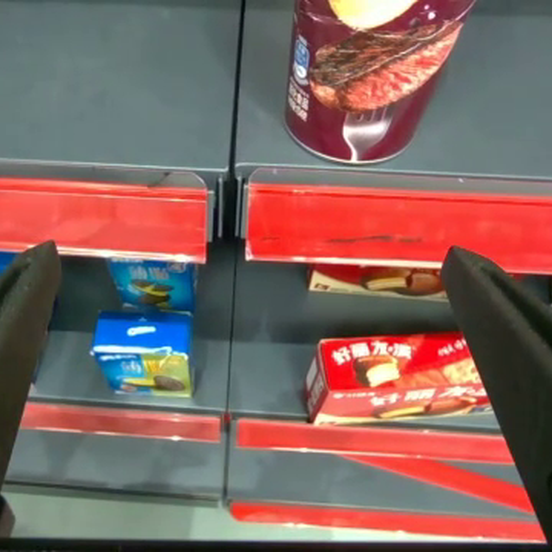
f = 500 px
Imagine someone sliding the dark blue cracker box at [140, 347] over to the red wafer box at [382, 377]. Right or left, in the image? right
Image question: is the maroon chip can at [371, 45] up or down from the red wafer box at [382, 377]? up
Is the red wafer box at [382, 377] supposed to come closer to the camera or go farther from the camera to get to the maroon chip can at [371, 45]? closer
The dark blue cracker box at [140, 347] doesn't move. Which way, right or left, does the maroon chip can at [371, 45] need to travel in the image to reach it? left
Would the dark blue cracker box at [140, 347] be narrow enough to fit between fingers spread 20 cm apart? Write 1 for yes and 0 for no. 1
